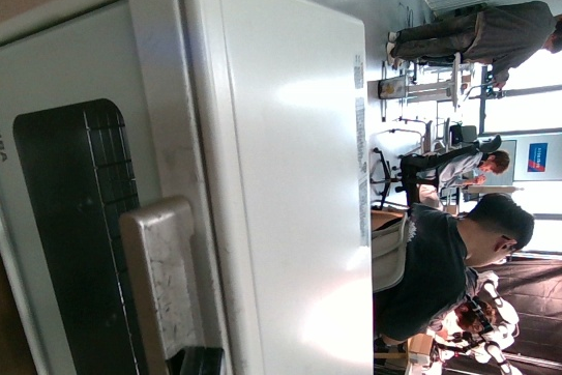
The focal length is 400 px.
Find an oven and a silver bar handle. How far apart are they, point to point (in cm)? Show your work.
Oven: pixel (283, 184), depth ≈ 18.8 cm
Silver bar handle: pixel (164, 278), depth ≈ 14.2 cm
Difference in the image plane ≈ 6.1 cm
Depth difference = 18.8 - 14.2 = 4.6 cm
Straight-line distance = √(difference in the image plane² + depth difference²) = √(6.1² + 4.6²) = 7.6 cm
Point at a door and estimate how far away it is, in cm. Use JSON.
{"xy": [56, 184], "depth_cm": 24.5}
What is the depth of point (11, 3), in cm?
28.0
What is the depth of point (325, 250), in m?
0.241
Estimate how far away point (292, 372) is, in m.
0.210
